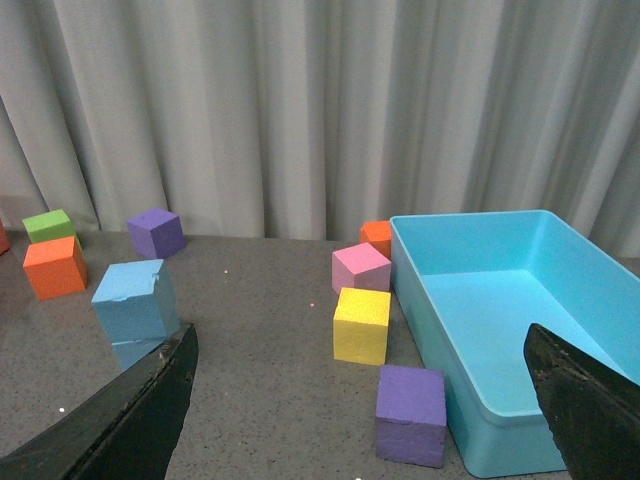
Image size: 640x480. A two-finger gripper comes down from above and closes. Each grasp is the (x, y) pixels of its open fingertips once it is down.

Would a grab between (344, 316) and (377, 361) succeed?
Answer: No

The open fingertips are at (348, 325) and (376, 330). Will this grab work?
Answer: No

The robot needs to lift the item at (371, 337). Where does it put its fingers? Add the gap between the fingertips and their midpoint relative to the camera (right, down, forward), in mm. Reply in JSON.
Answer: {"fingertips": [[330, 321], [395, 335]], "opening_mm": 76, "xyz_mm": [48, 95, 454]}

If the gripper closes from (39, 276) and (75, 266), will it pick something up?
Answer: No

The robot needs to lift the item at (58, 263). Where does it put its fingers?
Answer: [[23, 278], [90, 258]]

